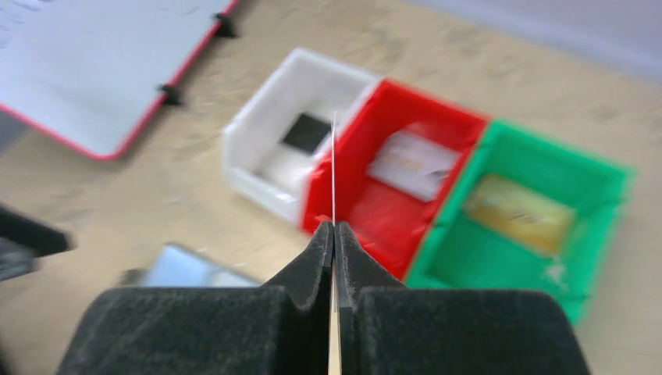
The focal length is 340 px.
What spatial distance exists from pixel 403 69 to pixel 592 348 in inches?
14.97

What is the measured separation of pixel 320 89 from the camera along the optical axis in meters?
0.444

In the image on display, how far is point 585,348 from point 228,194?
402 millimetres

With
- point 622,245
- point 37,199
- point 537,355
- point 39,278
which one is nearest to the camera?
point 537,355

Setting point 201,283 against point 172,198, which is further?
point 172,198

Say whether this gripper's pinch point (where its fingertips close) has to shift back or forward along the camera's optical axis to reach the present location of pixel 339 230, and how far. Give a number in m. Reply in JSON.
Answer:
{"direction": "back", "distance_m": 0.020}

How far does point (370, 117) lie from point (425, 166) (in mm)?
86

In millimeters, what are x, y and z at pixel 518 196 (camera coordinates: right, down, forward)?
(194, 4, 360)

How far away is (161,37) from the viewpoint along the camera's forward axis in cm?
48.6

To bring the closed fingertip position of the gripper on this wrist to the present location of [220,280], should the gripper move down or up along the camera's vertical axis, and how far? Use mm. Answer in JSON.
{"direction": "down", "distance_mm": 80}

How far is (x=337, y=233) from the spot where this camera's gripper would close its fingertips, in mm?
23

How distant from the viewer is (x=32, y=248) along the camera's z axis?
0.242 meters

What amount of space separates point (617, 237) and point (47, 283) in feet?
2.095

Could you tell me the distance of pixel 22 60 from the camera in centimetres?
40.5

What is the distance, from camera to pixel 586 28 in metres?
0.422

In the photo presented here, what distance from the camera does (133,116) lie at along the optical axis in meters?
0.468

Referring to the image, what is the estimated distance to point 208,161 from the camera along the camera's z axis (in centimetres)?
44.9

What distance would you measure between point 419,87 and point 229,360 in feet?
1.529

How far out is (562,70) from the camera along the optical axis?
431mm

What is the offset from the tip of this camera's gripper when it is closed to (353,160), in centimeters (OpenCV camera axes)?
(1.9, -5.0, 21.3)

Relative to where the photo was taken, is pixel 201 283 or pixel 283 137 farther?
pixel 283 137

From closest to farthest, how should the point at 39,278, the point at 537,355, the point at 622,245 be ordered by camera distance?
the point at 537,355 < the point at 622,245 < the point at 39,278

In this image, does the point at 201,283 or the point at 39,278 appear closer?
the point at 201,283

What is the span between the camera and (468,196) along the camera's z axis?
0.368 metres

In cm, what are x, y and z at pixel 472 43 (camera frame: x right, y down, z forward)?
(19.0, -21.0, 47.3)

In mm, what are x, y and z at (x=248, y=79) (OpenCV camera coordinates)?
(-133, -170, 506)

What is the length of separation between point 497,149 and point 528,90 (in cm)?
15.0
